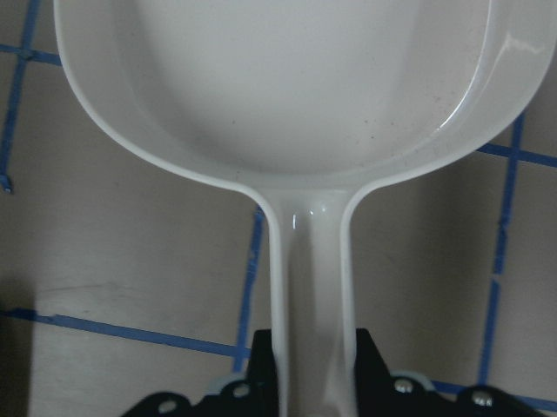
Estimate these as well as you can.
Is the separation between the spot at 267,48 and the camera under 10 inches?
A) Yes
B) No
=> A
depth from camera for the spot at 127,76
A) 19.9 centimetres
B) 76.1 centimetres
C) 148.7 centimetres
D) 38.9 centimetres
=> A
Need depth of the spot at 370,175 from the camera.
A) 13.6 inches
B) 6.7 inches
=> B
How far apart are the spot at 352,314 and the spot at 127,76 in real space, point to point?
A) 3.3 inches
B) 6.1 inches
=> B
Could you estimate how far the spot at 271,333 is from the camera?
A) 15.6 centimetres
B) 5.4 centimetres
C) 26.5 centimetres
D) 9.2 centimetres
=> A
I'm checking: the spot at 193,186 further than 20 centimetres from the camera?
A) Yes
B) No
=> A
